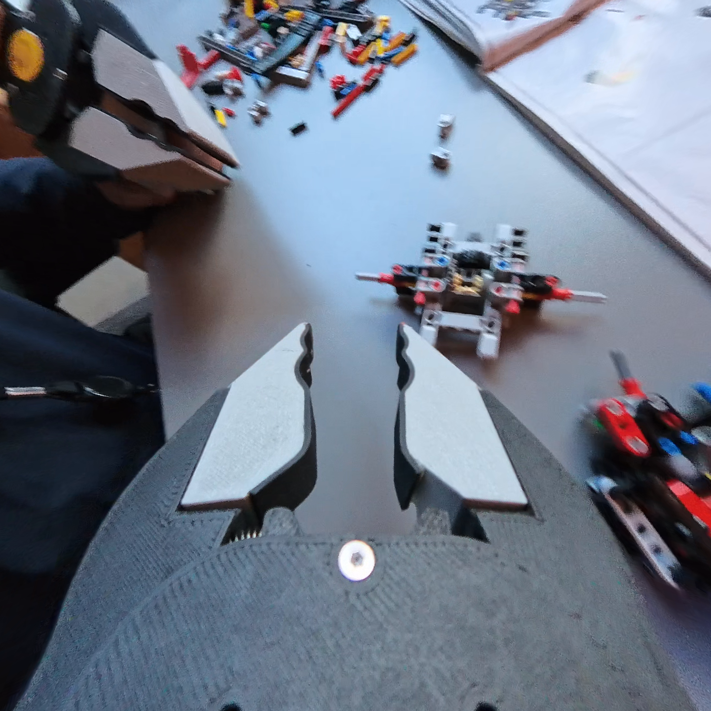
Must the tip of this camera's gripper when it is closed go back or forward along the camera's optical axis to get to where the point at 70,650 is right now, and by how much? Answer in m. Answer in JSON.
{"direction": "back", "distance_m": 0.110}

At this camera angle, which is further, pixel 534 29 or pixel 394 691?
pixel 534 29

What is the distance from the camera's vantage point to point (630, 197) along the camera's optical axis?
17.2 cm

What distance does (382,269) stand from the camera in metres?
0.210

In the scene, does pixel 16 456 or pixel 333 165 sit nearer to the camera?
pixel 16 456

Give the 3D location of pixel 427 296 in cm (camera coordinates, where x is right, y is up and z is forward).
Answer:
(4.1, 3.4, 17.0)

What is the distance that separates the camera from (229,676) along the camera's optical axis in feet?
0.126

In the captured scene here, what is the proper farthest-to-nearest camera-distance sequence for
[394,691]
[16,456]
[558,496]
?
1. [16,456]
2. [558,496]
3. [394,691]

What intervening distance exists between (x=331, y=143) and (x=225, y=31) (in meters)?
0.276

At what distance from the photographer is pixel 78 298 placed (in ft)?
4.898

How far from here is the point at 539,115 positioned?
204 millimetres

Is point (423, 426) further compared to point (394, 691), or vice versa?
point (423, 426)

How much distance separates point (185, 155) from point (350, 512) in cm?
21.4

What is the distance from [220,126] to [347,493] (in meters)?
0.375

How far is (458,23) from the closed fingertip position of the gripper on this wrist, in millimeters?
275

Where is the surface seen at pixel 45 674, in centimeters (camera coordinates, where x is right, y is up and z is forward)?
(-4.3, -4.4, 4.1)

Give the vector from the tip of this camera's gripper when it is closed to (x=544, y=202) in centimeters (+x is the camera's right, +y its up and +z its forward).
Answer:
(12.1, 8.4, 3.8)

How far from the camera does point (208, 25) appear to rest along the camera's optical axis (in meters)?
0.382

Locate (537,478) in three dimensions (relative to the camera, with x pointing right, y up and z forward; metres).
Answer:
(0.041, -0.028, 0.067)

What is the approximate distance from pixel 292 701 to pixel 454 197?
245mm

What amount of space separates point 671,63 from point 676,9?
0.048m

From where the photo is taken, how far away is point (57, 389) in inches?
7.79

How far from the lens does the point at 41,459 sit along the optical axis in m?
0.192

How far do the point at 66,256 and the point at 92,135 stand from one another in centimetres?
20.7

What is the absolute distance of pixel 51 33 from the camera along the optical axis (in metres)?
0.166

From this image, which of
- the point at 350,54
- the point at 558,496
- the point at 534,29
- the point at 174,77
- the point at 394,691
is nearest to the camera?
the point at 394,691

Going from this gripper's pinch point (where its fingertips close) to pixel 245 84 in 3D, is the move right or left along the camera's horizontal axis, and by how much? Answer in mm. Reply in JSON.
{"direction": "left", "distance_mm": 118}
